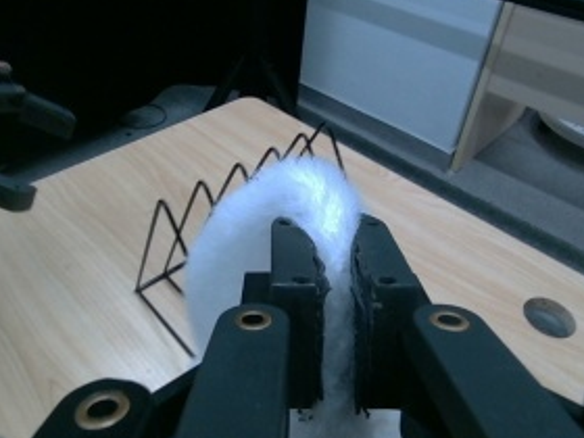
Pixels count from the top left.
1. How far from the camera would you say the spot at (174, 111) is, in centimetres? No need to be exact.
190 cm
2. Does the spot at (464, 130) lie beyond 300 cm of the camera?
no
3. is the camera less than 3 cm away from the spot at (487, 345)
no
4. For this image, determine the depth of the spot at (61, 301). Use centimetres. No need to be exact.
44 cm
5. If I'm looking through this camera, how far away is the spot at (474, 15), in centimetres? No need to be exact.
131 cm
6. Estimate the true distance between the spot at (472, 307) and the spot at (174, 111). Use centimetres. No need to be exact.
169 cm
